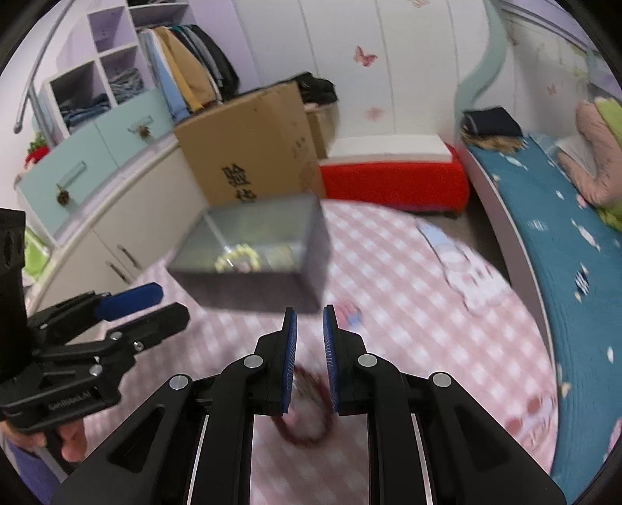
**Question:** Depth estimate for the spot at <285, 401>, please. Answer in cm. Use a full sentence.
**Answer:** In this image, the depth of the spot at <285, 401> is roughly 6.9 cm.

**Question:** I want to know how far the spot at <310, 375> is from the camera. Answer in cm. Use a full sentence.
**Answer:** Looking through the camera, the spot at <310, 375> is about 17.6 cm away.

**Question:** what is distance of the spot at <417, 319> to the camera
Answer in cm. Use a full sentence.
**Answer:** Relative to the camera, the spot at <417, 319> sits at a depth of 18.5 cm.

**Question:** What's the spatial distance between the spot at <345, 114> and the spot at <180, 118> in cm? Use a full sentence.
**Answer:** distance from the spot at <345, 114> to the spot at <180, 118> is roughly 91.9 cm

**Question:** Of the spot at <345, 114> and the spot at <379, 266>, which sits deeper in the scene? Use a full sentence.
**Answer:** Of the spot at <345, 114> and the spot at <379, 266>, the more remote from the camera is the spot at <345, 114>.

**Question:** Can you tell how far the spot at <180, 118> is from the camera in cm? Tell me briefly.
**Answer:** The depth of the spot at <180, 118> is 84.8 cm.

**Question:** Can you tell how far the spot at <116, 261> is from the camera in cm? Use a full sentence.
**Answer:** In this image, the depth of the spot at <116, 261> is roughly 62.7 cm.

